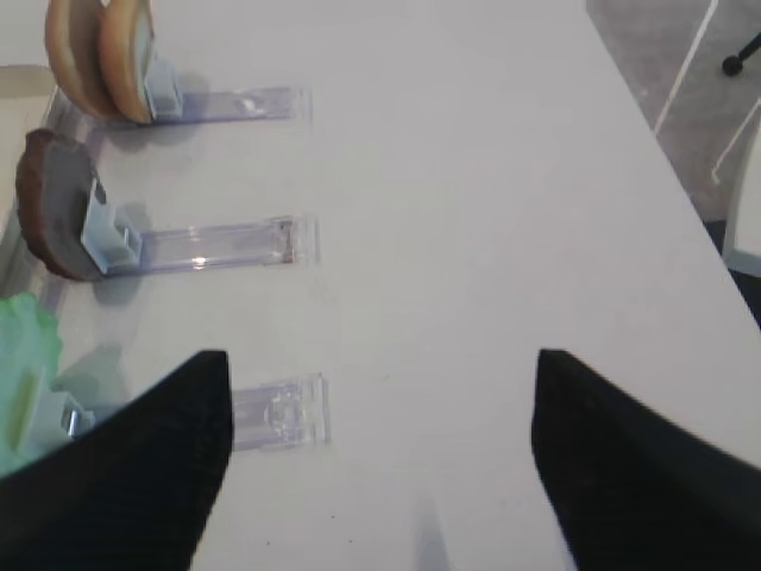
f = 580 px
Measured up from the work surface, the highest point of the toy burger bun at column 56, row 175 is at 9.6 cm.
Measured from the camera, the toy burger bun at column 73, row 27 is 39.0 cm away.
